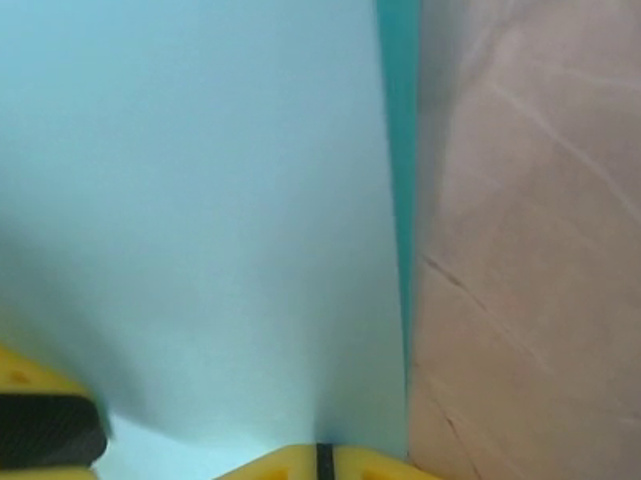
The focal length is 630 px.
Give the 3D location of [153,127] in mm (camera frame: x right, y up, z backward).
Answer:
(-22, 15, -83)

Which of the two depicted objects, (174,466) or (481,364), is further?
(174,466)

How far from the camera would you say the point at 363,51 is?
0.06 metres

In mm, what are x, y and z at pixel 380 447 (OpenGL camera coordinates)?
(8, -29, -86)

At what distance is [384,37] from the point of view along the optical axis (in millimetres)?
63

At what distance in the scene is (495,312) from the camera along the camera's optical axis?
0.225 ft

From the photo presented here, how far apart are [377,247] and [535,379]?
2.3 cm

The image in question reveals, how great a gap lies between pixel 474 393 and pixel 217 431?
0.05 metres

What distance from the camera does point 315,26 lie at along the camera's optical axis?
0.214 feet

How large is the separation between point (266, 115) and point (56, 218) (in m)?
0.05

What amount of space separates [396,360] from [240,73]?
1.56 inches

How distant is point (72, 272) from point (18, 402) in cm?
2.8

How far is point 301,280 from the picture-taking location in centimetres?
8.0

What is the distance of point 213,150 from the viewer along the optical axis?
3.11 inches

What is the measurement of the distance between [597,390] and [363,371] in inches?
1.12

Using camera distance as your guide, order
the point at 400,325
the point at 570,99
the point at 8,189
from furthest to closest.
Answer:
the point at 8,189 → the point at 400,325 → the point at 570,99

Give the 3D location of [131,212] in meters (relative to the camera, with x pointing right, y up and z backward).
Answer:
(-0.028, 0.004, -0.092)

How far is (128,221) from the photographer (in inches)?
3.68

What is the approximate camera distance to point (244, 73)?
0.237 feet

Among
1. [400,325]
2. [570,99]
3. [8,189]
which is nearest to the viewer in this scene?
[570,99]

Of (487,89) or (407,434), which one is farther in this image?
(407,434)

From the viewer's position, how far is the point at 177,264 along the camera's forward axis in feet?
0.30
